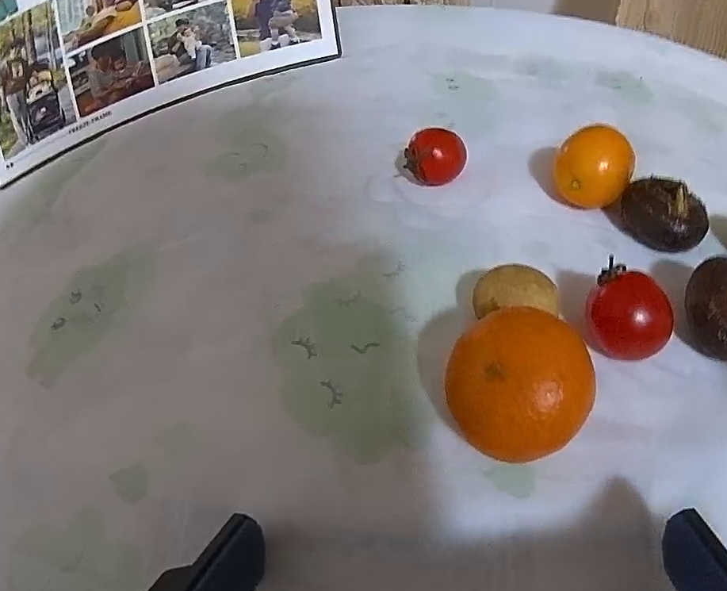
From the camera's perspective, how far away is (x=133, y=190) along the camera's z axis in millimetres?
247

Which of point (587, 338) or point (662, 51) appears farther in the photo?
point (662, 51)

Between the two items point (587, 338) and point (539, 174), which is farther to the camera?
point (539, 174)

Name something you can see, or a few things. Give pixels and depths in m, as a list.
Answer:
- red tomato [629, 315]: 0.130 m
- photo card [152, 36]: 0.310 m
- lone tomato [435, 156]: 0.208 m
- table [231, 408]: 0.142 m
- small tan fruit [514, 291]: 0.140 m

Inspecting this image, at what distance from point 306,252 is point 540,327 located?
0.104 metres

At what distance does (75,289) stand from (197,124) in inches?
5.97

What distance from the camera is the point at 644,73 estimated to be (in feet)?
1.129

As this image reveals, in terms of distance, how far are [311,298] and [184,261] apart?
0.064m

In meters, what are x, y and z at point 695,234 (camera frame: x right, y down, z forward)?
(0.135, -0.031, 0.168)

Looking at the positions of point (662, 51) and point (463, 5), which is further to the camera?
point (463, 5)

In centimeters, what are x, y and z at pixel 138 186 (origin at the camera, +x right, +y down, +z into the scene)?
(-12.8, -6.5, 25.0)

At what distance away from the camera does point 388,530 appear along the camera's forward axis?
11.0 centimetres

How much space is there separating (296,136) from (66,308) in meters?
0.152

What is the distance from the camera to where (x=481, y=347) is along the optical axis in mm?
113

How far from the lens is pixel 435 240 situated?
0.190 meters

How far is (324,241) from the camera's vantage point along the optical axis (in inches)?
7.64

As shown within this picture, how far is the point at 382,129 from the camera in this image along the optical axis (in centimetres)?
26.5

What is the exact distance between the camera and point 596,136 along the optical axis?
188 millimetres
